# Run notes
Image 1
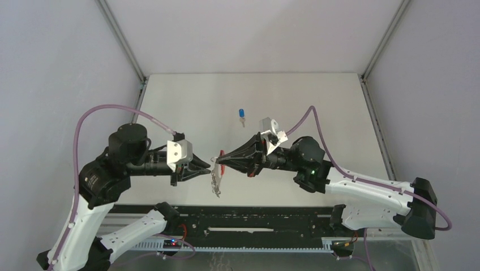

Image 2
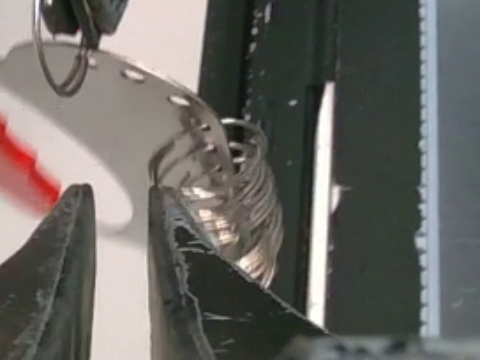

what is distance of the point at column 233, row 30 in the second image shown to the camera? Measured from the camera, the point at column 233, row 30 in the second image shown is 21.8 in away.
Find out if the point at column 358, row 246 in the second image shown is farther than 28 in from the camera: no
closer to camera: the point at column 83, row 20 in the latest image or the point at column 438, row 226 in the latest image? Of the point at column 83, row 20 in the latest image and the point at column 438, row 226 in the latest image, the camera is closer to the point at column 83, row 20 in the latest image.
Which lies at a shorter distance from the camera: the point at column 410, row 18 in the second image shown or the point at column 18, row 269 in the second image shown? Of the point at column 18, row 269 in the second image shown and the point at column 410, row 18 in the second image shown, the one nearer the lens is the point at column 18, row 269 in the second image shown.
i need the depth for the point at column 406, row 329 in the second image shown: The distance from the camera to the point at column 406, row 329 in the second image shown comes out to 19.5 in.
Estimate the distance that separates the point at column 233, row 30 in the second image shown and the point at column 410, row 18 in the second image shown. Measured in 3D, the distance from the point at column 233, row 30 in the second image shown to the point at column 410, row 18 in the second image shown is 4.9 in.
